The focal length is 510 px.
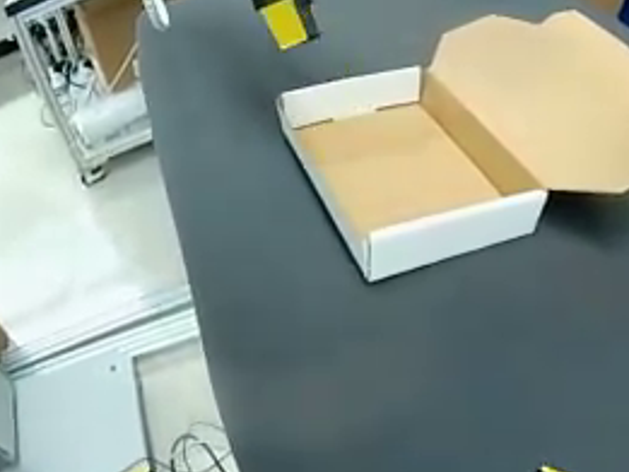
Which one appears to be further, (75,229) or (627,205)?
(75,229)

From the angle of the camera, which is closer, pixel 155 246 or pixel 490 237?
pixel 490 237

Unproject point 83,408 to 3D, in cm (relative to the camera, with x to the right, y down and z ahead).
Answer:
(-53.3, 37.3, 102.2)

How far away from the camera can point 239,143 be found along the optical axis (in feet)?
1.54

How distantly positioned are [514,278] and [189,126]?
0.34 meters

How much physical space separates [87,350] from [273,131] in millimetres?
961

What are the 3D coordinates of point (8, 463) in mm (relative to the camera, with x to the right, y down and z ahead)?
(-692, 472, 893)

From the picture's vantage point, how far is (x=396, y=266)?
339mm

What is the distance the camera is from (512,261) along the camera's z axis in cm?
34.6

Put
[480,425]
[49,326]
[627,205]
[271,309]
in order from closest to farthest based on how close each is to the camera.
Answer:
1. [480,425]
2. [271,309]
3. [627,205]
4. [49,326]

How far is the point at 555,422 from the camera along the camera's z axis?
261 mm

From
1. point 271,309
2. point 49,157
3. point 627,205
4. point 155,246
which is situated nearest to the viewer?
point 271,309

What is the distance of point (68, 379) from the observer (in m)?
1.08

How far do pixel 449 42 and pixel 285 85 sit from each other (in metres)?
0.18

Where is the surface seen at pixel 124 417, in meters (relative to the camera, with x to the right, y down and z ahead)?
(-0.421, 0.382, 1.000)

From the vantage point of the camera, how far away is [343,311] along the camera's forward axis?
12.98 inches

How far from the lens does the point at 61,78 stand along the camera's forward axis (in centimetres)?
204.7

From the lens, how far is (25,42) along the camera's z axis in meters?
1.26

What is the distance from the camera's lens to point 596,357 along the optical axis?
0.940ft

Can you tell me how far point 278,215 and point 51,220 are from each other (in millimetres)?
1512

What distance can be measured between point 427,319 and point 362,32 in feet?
1.43

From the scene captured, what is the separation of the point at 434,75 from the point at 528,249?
20.0cm

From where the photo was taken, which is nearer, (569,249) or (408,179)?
(569,249)
